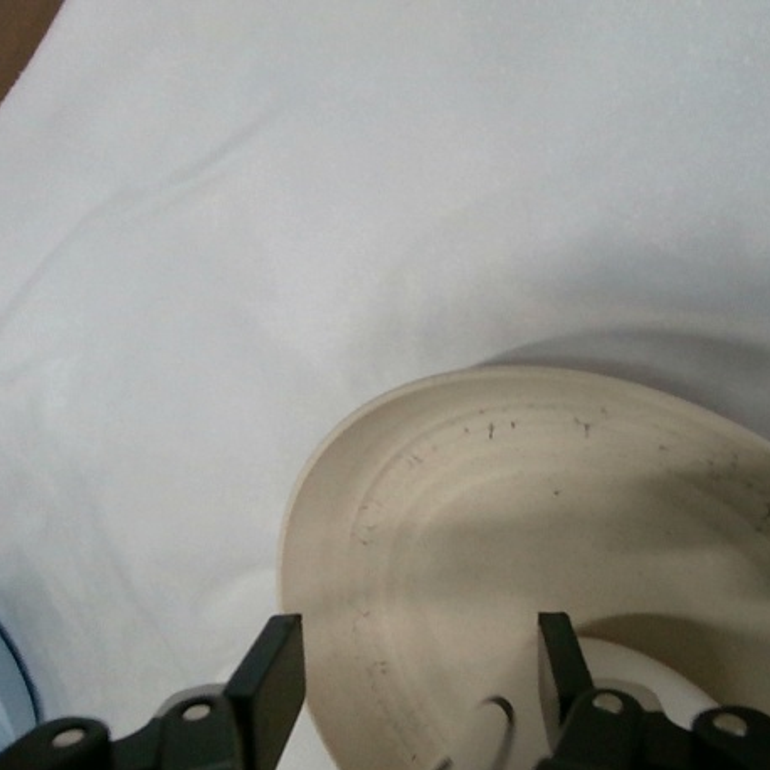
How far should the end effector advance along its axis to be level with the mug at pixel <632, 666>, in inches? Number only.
1.3
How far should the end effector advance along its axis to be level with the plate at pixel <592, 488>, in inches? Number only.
1.4
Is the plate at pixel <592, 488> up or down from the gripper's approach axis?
up
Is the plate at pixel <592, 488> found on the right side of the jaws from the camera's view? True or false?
True
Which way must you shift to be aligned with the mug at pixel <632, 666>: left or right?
right
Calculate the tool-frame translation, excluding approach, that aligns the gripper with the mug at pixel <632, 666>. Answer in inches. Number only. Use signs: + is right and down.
2.5, 1.0
